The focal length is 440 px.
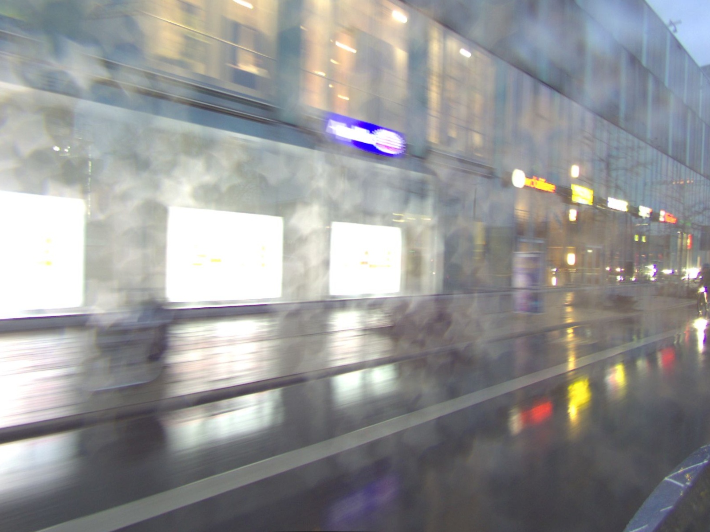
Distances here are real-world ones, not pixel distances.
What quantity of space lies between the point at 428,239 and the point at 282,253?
15581 mm

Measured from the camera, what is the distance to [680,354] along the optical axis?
305 inches

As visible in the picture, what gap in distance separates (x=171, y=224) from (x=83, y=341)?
382 cm

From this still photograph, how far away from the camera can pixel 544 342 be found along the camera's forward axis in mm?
11846

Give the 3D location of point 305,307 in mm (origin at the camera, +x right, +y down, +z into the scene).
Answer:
(-1290, 1041, 11463)

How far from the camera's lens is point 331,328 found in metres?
8.98

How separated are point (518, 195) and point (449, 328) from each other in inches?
483

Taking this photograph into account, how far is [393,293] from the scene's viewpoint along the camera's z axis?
45.0 feet

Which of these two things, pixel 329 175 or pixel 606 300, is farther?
pixel 606 300

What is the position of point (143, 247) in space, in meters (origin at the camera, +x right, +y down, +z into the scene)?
(-4.31, -0.37, 8.70)

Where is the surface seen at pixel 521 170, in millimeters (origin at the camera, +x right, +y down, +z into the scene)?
(6682, -3725, 18218)

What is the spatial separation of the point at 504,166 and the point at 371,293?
867 centimetres

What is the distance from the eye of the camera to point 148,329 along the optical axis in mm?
5476

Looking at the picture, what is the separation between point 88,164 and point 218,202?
9.25ft

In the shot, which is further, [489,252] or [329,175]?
[489,252]

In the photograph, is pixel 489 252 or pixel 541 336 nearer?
pixel 541 336

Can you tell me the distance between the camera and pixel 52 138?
298 inches

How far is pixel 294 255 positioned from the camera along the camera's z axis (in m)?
24.1

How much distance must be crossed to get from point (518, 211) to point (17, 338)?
17.5 m

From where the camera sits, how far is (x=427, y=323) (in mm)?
8352

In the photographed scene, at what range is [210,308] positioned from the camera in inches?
382

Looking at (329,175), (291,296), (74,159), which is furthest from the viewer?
(329,175)

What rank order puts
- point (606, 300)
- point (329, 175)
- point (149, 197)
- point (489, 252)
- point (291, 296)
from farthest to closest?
point (489, 252), point (606, 300), point (329, 175), point (291, 296), point (149, 197)
